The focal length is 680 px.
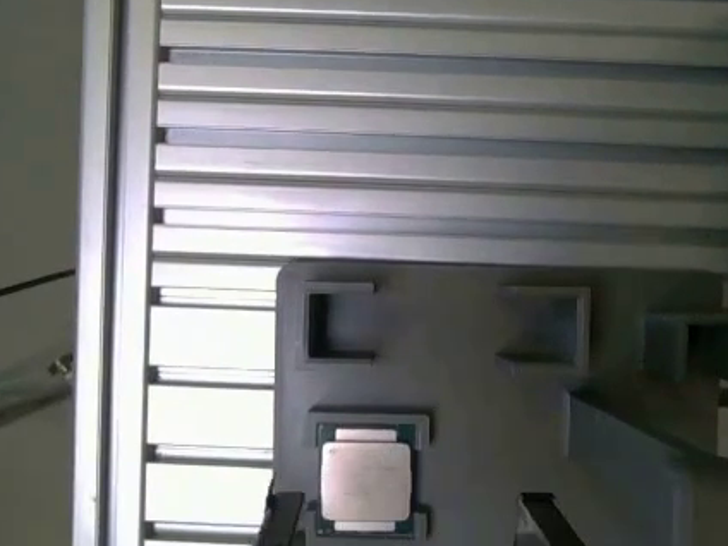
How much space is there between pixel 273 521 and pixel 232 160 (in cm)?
23.4

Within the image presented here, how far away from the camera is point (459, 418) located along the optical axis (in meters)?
0.330

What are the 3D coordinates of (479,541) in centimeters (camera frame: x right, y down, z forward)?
(5.7, 13.3, 32.9)

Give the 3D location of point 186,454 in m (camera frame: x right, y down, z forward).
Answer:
(-0.090, 0.092, 0.339)

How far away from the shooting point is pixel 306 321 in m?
0.295

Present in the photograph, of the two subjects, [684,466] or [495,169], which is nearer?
[684,466]

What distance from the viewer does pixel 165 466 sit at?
1.104 ft

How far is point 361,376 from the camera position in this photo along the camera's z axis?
0.331 m

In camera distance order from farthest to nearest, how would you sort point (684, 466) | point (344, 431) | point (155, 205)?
point (155, 205)
point (344, 431)
point (684, 466)

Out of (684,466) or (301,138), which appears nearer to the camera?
(684,466)

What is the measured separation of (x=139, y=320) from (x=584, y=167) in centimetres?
23.4

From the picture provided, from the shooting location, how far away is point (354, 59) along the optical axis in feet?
1.117

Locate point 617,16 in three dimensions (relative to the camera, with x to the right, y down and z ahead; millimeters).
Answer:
(125, -126, 340)

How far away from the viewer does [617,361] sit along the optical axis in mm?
331

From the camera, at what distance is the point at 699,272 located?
0.334 meters

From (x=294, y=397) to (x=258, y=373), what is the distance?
23 mm

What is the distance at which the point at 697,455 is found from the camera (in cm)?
20.4

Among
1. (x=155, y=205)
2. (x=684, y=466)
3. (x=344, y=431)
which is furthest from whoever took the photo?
(x=155, y=205)

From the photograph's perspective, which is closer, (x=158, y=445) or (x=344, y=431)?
(x=344, y=431)

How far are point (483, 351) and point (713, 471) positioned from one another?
0.145m

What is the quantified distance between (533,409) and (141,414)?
195mm

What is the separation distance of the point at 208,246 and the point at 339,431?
11.2 cm

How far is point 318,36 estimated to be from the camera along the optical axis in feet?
1.118
